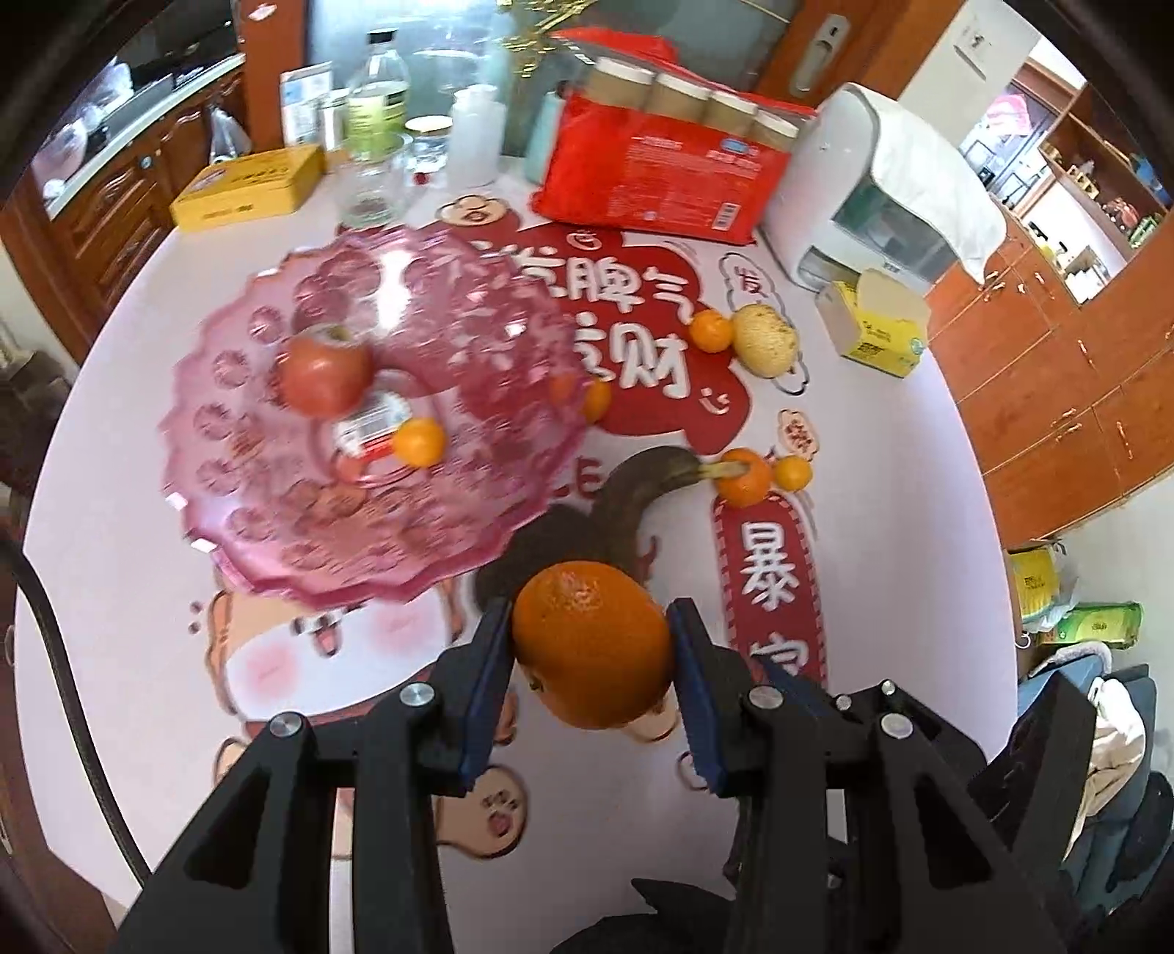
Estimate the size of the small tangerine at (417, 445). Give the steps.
Real span ≈ 3.3 cm
Opposite edges: (403, 462), (438, 423)
Apparent span = sqrt((438 - 403)^2 + (462 - 423)^2) = 52 px
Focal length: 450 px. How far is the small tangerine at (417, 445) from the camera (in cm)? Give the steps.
Distance = focal length * real span / apparent span = 450 * 3.3 / 52 = 28.6 cm
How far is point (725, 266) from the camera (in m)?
0.475
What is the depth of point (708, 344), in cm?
38.3
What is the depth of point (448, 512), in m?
0.248
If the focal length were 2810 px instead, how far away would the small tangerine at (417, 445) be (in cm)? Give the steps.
Distance = focal length * real span / apparent span = 2810 * 3.3 / 52 = 178.3 cm
